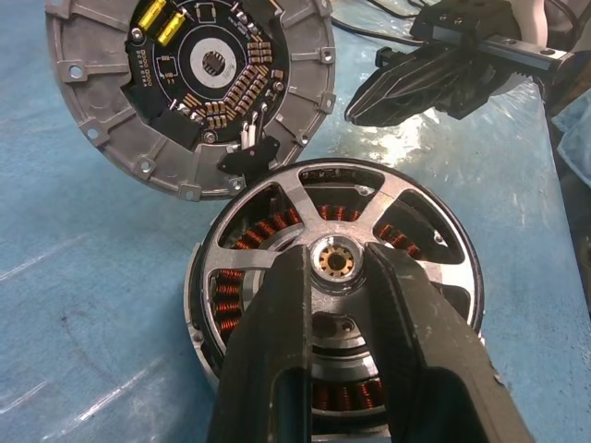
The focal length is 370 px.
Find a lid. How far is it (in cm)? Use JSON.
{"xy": [175, 85], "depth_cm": 12.0}
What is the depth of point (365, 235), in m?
0.108
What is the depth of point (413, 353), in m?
0.061
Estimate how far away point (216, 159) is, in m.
0.133
